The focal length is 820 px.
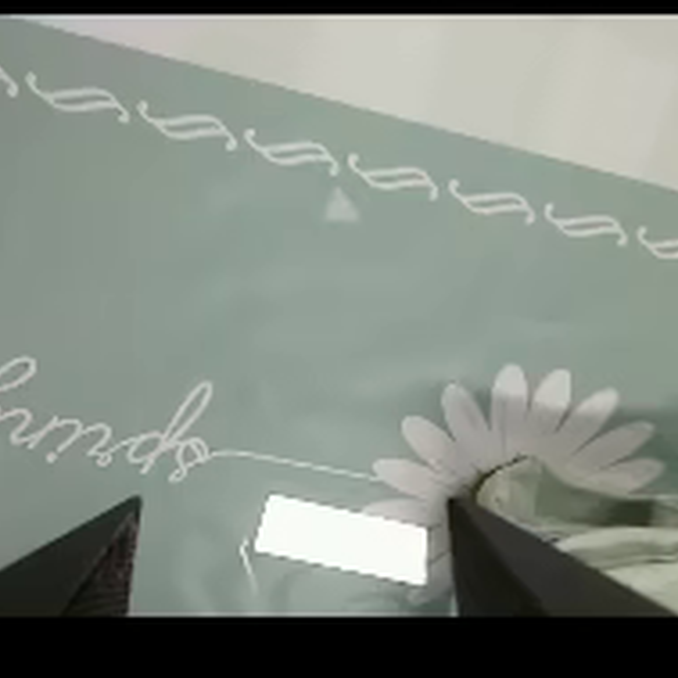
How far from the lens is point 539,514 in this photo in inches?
13.24

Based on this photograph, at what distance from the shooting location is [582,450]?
13.19 inches

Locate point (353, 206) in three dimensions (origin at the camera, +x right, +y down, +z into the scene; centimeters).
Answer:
(0.5, -4.6, 28.7)

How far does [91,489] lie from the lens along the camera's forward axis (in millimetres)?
317

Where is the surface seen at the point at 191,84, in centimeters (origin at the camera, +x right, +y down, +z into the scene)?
(-4.7, -8.2, 26.5)

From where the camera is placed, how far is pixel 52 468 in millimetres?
311

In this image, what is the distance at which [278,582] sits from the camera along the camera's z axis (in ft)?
1.13

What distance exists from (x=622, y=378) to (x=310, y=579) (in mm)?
150

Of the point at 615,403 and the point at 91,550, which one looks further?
the point at 615,403

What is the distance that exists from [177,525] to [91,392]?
0.07 m

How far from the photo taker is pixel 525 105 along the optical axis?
281 mm

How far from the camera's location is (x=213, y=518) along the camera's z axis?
328 mm

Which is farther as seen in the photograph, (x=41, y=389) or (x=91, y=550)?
(x=41, y=389)

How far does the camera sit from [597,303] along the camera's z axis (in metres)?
0.31

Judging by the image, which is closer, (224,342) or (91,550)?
(91,550)

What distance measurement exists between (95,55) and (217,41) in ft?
0.13

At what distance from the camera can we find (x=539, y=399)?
325 millimetres

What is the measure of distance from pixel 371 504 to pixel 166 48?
0.19 m

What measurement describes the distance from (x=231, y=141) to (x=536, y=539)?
167 mm

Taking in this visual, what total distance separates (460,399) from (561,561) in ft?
0.54

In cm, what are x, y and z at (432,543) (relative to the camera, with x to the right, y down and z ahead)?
(3.9, 8.6, 34.4)
